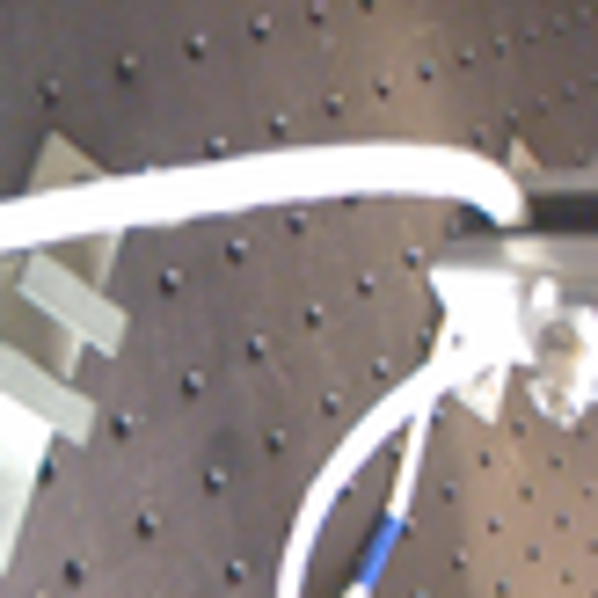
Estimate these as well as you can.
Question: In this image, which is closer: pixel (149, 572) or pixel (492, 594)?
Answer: pixel (149, 572)

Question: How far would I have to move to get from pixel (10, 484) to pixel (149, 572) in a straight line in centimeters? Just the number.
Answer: 5.4

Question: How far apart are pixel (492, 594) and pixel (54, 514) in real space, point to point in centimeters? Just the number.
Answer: 21.7

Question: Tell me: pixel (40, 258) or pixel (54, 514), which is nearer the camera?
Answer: pixel (40, 258)

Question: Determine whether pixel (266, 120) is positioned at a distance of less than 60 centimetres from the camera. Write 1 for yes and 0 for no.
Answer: 1

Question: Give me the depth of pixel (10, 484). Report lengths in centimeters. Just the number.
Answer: 21.5

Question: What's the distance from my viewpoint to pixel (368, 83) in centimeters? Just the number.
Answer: 30.3

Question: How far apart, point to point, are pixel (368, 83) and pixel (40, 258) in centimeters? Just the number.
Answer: 15.4

